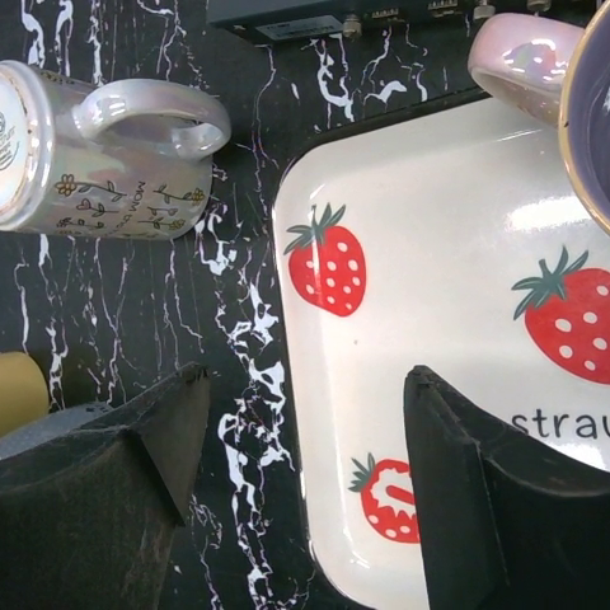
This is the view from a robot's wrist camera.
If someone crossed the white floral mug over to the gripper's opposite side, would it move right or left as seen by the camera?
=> right
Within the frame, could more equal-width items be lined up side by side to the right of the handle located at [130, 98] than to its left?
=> yes
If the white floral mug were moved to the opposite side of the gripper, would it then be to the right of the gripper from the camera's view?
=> yes
